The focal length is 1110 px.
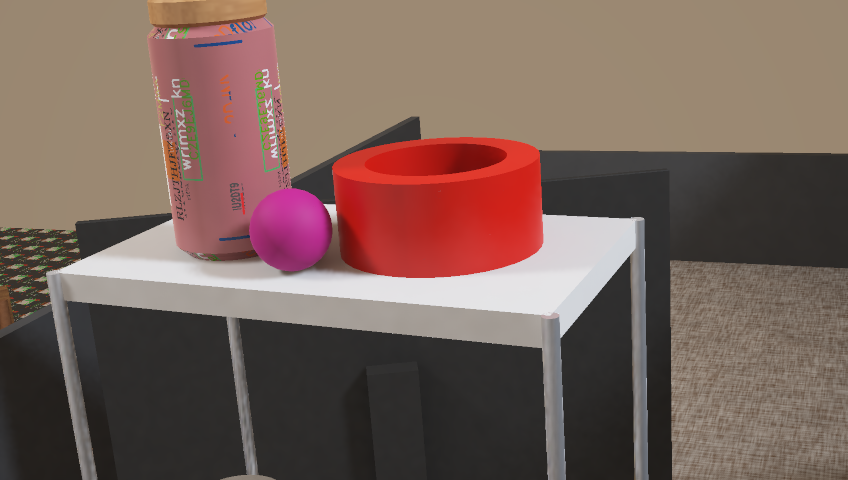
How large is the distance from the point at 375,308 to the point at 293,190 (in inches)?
3.28

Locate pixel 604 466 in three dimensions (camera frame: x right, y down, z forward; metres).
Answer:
(0.205, 0.257, 1.261)

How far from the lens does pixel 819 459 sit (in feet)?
4.938

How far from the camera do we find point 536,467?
4.115 ft

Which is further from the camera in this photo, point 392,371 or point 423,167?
point 392,371

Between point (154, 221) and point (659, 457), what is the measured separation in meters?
0.618

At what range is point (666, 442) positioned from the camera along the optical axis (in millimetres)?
1259

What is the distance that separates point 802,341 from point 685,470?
50.8 centimetres

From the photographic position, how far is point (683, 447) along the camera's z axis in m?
1.565

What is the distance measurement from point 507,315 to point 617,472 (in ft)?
2.691

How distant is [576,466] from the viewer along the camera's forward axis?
4.128 feet

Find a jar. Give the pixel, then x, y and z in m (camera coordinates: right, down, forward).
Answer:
[217, 119], at (-0.107, -0.063, 0.577)

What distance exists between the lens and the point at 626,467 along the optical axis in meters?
1.264

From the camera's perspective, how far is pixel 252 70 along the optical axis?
579 millimetres

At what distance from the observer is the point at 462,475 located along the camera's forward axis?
1249 millimetres

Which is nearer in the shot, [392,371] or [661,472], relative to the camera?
[392,371]

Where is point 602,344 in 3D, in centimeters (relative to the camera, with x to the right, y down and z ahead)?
(19.6, 11.5, 121.9)

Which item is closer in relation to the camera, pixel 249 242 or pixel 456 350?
pixel 249 242
